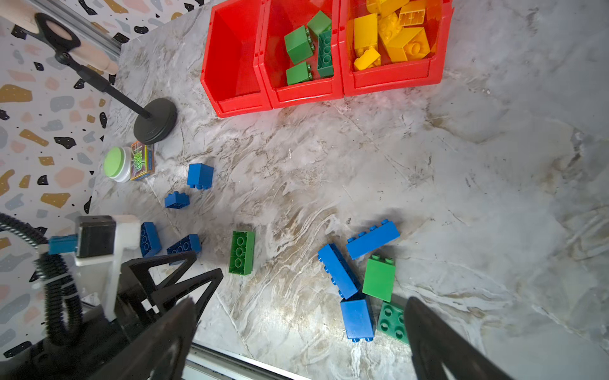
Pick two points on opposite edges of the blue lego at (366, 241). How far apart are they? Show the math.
Physical span ≈ 6.3 cm
Edge pixels: (348, 251), (395, 226)
Span in the image = √((395 - 348)² + (251 - 226)²) = 53 px
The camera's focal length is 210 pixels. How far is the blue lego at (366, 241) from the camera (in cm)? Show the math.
Depth = focal length · physical span / span in the image = 210 · 6.3 / 53 = 25.0 cm
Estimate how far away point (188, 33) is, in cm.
54.4
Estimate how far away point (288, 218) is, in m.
0.345
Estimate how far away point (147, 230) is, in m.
0.446
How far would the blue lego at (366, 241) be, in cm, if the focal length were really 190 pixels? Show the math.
Depth = focal length · physical span / span in the image = 190 · 6.3 / 53 = 22.6 cm
